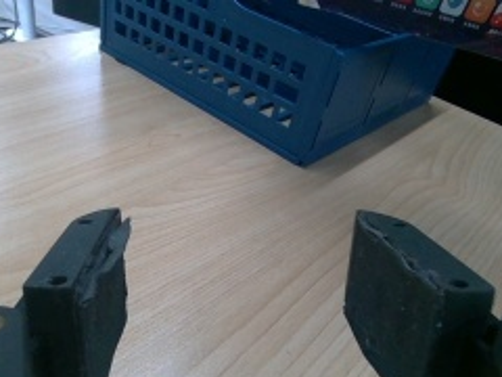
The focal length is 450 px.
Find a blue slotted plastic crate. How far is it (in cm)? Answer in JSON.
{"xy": [268, 72], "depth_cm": 32.9}
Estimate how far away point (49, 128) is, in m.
0.33
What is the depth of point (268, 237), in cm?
27.8
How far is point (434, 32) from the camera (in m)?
0.28
